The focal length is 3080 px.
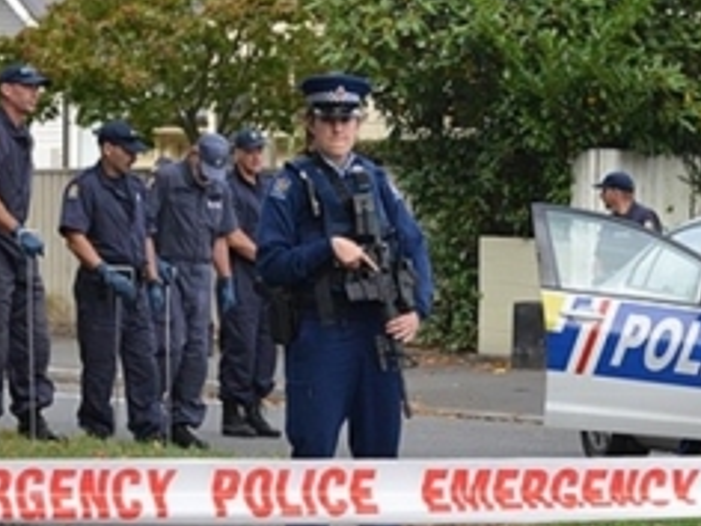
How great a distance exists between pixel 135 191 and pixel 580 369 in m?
2.68

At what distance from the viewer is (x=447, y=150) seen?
27.9m

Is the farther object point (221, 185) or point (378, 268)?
point (221, 185)

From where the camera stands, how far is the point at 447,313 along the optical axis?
91.3ft

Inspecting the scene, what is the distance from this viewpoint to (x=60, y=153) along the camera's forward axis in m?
49.4

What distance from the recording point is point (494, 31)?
2603cm

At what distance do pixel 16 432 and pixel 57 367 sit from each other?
9.95 metres

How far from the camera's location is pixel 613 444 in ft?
54.2

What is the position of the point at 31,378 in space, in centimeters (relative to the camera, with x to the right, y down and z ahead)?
(-167, 61, 1619)

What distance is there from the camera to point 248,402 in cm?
1860

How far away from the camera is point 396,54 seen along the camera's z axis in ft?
88.4

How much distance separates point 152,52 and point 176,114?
0.81m

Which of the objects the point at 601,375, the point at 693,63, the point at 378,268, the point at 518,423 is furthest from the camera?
the point at 693,63

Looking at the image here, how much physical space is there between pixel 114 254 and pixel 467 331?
37.5 feet

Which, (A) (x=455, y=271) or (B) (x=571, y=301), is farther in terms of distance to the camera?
(A) (x=455, y=271)

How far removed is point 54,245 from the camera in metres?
32.4

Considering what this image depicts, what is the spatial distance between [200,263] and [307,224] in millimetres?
6746

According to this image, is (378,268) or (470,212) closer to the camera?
(378,268)

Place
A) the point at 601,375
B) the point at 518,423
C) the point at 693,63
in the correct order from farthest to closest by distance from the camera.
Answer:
the point at 693,63, the point at 518,423, the point at 601,375

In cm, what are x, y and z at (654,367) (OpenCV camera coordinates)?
(152, 52, 1538)

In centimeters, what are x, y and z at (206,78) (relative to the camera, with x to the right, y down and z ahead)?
(-156, -199, 3327)

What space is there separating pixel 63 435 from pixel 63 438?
1.50 metres

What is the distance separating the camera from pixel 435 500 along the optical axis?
379 inches
